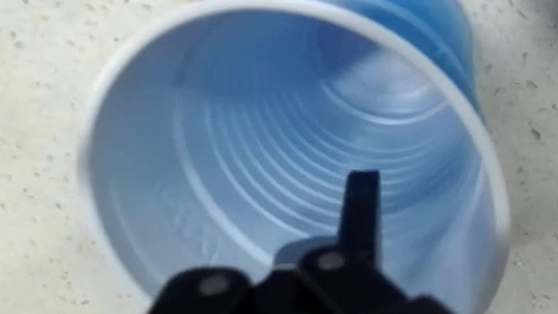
Of the point at (250,172) and the point at (73,248), the shallower in depth is the point at (250,172).
Along the depth axis, the point at (3,196) lies beyond the point at (220,156) by 13.8 centimetres.
The z-distance from the camera to the point at (398,135) is 23.8 centimetres.
From the viewpoint of this photo, the point at (141,208) is 17.7 centimetres away.
In camera coordinates, the point at (168,310) has a depth of 10.9 centimetres.
